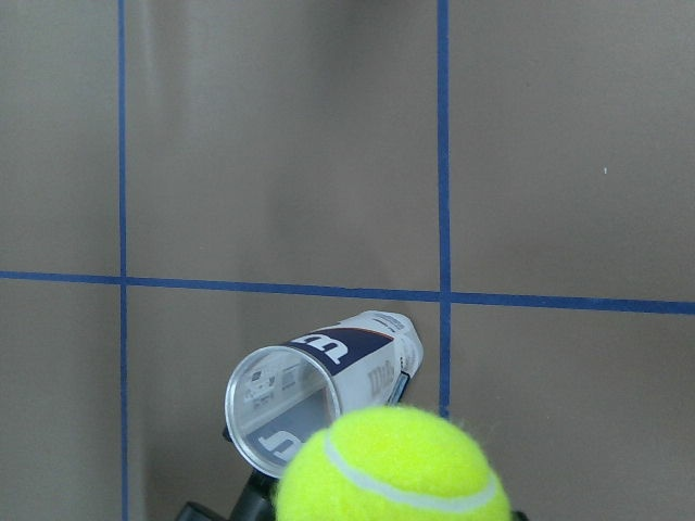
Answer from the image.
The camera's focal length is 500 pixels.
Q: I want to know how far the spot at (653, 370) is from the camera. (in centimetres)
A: 40.2 cm
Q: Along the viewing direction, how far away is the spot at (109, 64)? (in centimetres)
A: 61.9 cm
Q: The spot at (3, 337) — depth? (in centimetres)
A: 70.8 cm
